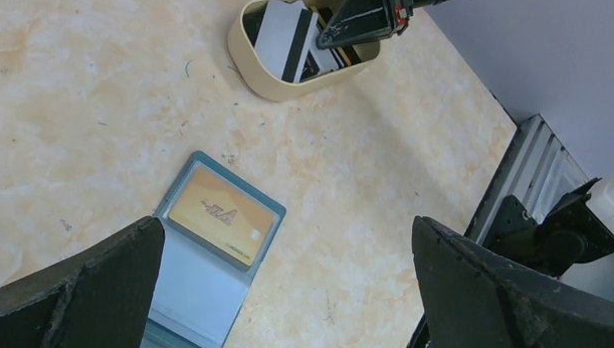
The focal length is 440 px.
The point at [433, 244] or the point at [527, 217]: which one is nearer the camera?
The point at [433, 244].

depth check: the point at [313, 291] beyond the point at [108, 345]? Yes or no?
Yes.

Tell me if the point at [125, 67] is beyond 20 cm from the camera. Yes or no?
Yes.

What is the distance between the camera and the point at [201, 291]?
35.0 cm.

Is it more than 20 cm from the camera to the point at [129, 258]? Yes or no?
No.

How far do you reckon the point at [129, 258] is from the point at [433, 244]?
8.6 cm.

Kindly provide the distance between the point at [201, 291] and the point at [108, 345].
25.6 cm.

